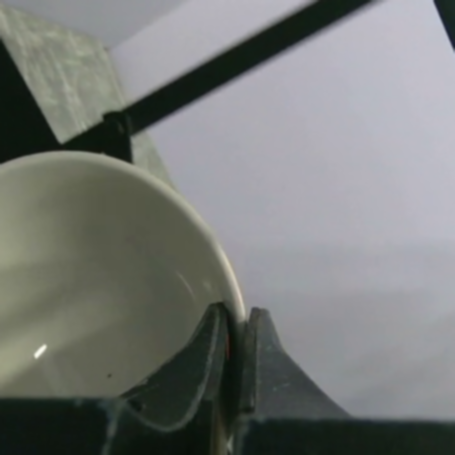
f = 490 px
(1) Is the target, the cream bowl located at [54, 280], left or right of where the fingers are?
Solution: left
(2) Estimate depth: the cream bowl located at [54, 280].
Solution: about 159 millimeters
